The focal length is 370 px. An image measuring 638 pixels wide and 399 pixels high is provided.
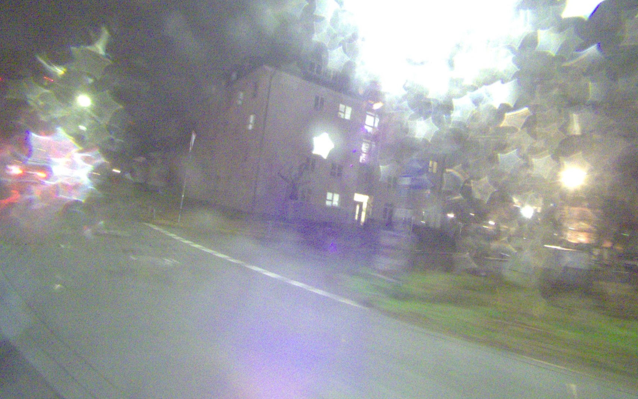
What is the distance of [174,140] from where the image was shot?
70.4 metres

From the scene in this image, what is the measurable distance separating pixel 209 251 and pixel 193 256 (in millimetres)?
991

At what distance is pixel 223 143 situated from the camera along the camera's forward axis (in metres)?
38.9

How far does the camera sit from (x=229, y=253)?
9623mm

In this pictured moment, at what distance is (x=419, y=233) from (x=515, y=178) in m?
49.5

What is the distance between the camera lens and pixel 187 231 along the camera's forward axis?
1347 centimetres

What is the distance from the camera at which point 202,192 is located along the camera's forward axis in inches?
1728

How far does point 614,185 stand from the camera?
56437 mm

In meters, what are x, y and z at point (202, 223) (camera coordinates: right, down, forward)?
(-5.01, 1.02, 16.06)

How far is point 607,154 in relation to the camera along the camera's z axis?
774 centimetres

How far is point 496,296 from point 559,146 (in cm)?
345

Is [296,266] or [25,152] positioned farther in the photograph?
[25,152]

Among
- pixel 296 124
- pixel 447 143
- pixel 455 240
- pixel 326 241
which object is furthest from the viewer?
pixel 296 124

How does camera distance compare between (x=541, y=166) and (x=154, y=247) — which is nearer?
(x=541, y=166)

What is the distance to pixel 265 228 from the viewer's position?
1902 cm

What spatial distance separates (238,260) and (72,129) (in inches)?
1271

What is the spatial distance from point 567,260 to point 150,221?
1487 cm

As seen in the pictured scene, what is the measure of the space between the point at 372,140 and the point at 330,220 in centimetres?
929

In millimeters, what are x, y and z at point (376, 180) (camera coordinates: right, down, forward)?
(5884, -1837, 37197)

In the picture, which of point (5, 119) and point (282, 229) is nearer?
point (282, 229)

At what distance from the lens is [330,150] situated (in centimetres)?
3412

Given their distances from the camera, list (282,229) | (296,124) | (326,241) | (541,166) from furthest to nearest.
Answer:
1. (296,124)
2. (282,229)
3. (326,241)
4. (541,166)

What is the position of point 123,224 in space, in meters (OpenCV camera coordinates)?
(-6.61, 0.82, 12.78)
